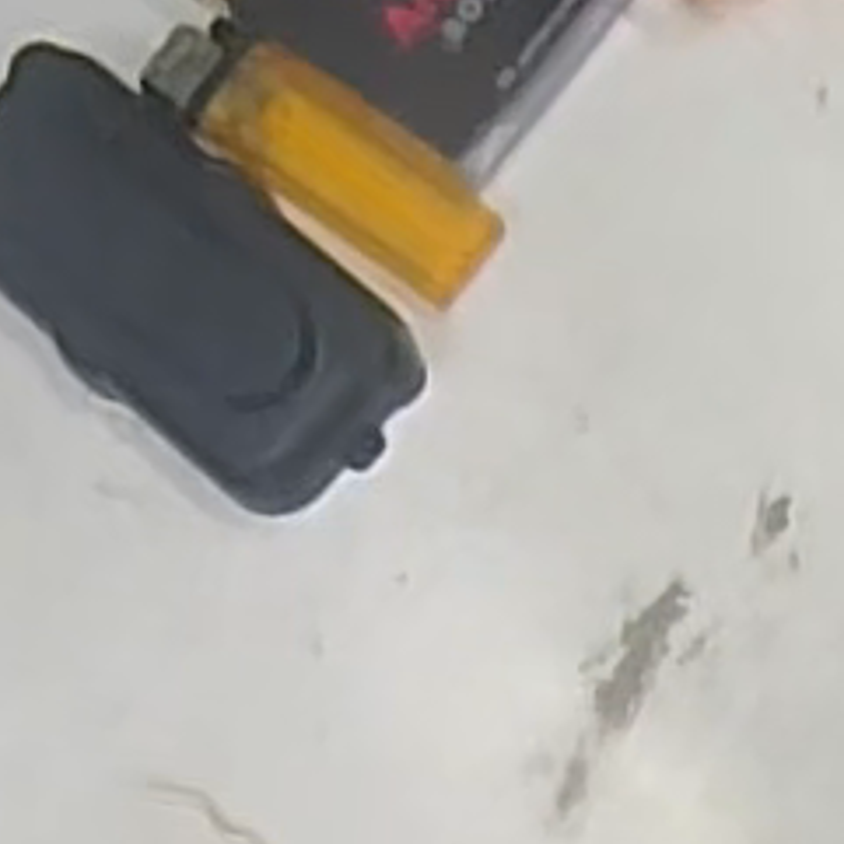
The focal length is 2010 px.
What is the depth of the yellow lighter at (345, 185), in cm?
41.7
